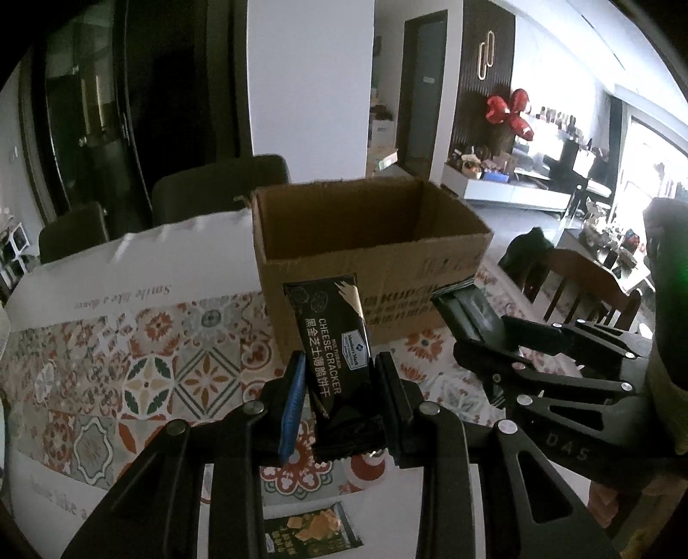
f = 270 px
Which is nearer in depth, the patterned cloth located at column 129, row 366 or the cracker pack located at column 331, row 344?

The cracker pack, it seems.

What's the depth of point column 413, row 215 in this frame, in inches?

14.5 in.

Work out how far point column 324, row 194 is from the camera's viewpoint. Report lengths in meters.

Somewhere near 0.308 m.

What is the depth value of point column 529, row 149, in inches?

Depth: 82.3 in.

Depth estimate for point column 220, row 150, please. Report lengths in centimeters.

Close to 121.2 cm.

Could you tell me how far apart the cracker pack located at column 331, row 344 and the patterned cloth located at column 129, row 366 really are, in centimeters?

~33.4 cm

